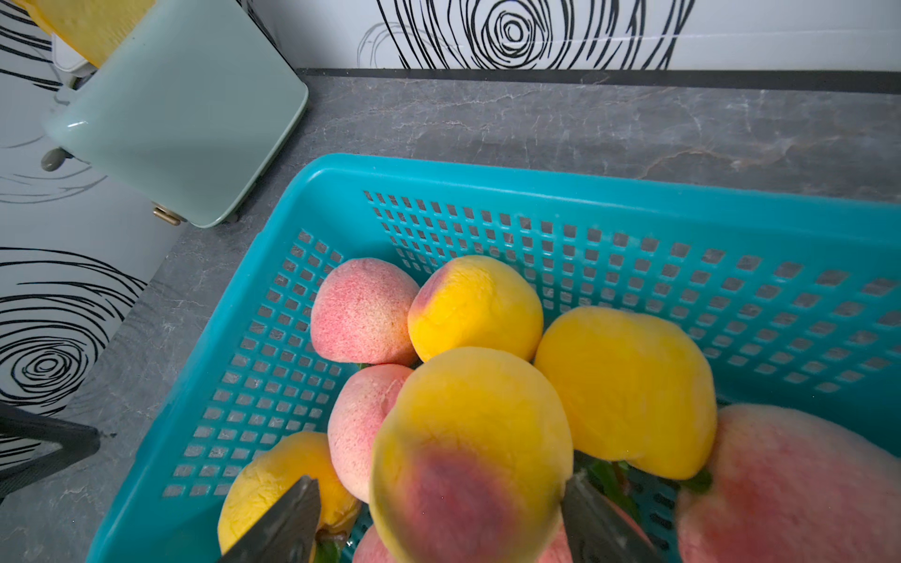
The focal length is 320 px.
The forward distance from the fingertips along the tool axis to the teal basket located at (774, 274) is 4.3 cm.
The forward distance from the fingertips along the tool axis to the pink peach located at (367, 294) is 10.6 cm.
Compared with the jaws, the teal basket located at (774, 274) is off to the right.
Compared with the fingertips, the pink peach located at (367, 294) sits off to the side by 4.7 cm left.
